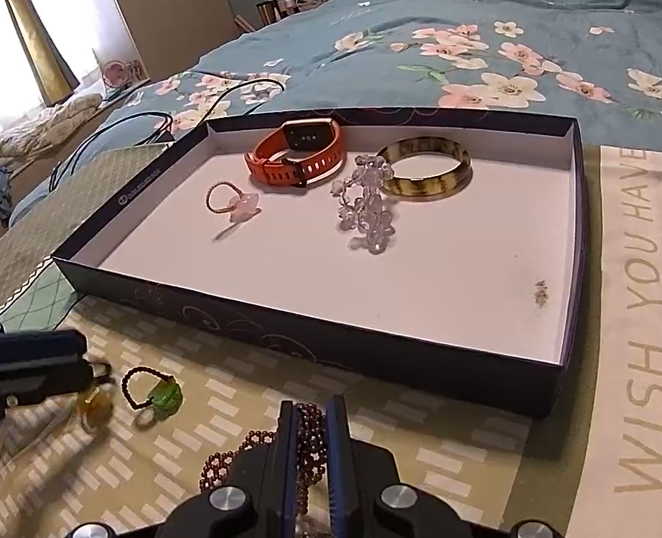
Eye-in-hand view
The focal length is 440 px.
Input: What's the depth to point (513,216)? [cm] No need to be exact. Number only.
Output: 22
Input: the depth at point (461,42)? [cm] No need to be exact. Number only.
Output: 65
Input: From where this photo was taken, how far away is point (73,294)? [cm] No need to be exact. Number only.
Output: 27
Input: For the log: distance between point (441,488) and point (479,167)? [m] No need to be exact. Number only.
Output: 0.20
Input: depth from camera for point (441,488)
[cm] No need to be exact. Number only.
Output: 13
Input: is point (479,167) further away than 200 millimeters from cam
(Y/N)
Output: Y
